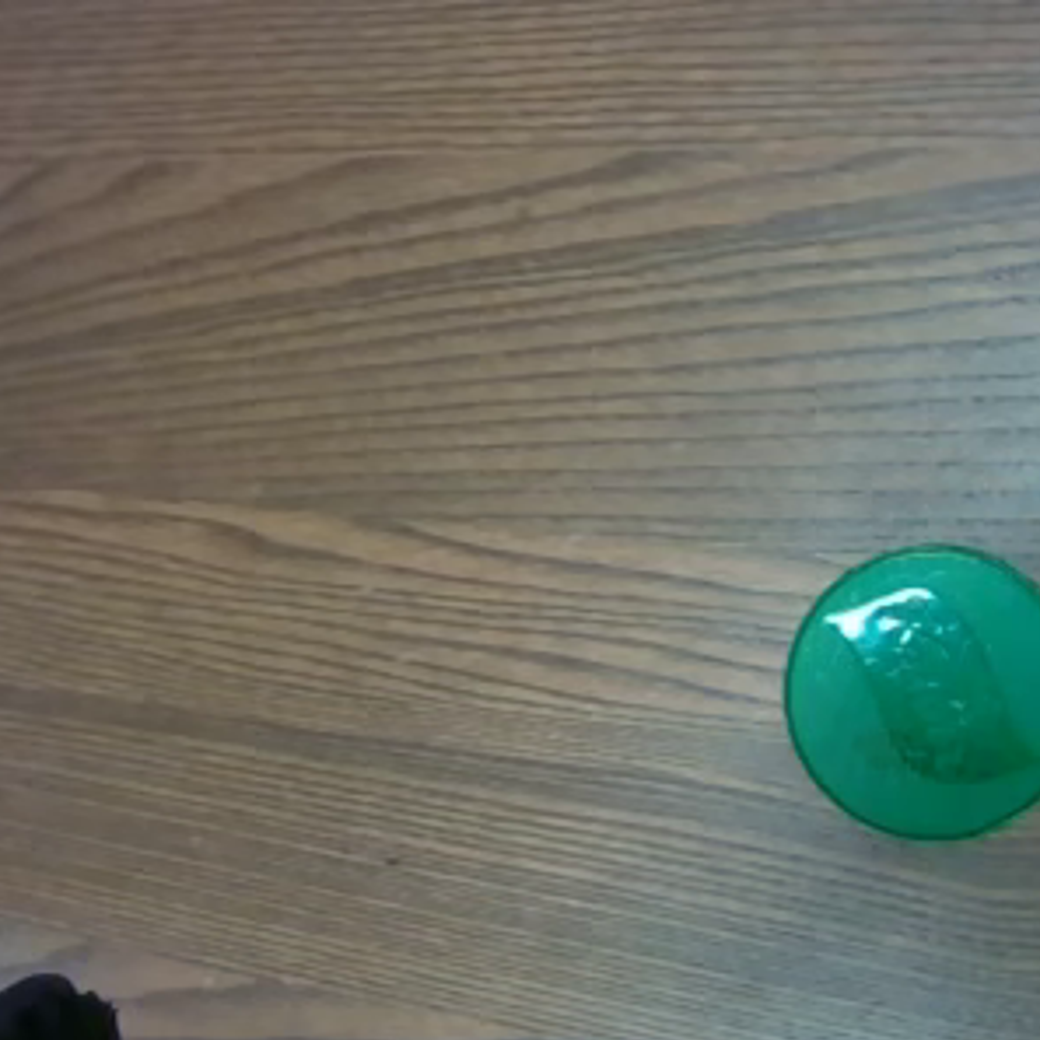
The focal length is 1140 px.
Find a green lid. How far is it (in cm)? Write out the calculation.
Pixel: (933, 688)
Edge pixels: (933, 548), (933, 838)
Apparent size = 838 - 548 = 290 px
True size ~ 6.4 cm
Distance from the camera = focal length * true size / apparent size = 1140 * 6.4 / 290 = 25.2 cm
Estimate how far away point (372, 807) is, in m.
0.381
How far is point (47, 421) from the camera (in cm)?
41.3
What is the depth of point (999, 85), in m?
0.321
